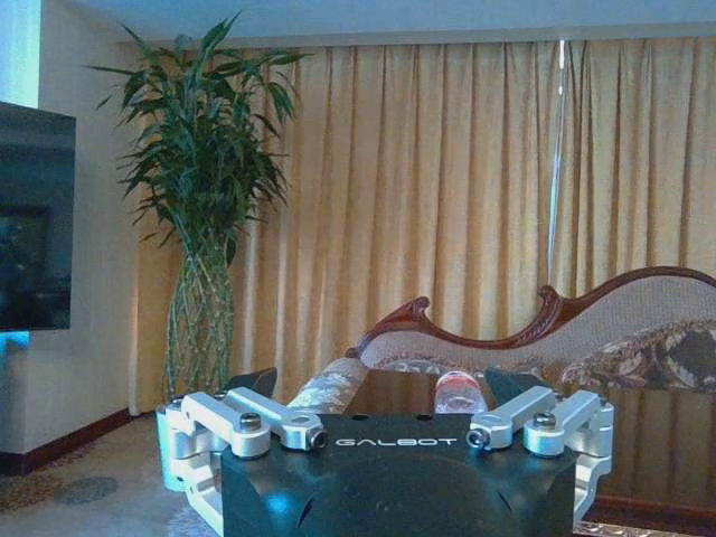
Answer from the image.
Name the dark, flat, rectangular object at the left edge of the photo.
A wall-mounted television
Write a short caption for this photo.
Robot gripper facing a curtained lounge
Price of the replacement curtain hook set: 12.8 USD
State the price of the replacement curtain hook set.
The replacement curtain hook set costs 12.8 USD.
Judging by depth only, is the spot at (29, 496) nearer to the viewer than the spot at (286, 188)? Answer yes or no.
yes
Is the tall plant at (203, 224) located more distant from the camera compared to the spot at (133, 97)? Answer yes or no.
no
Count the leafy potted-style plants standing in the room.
There is one leafy plant.
